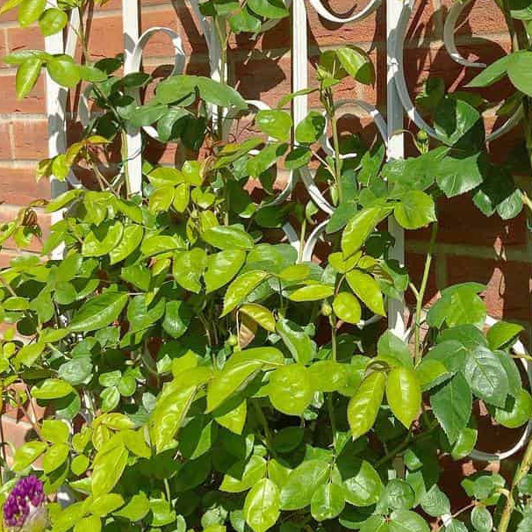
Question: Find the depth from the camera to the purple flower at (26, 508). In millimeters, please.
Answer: About 1320 mm.

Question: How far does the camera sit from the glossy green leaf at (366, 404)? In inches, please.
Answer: About 45.6 in.

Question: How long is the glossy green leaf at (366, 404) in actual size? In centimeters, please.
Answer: About 6.2 cm.

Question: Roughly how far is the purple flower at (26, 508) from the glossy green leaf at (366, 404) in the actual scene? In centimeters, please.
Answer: About 40.5 cm.

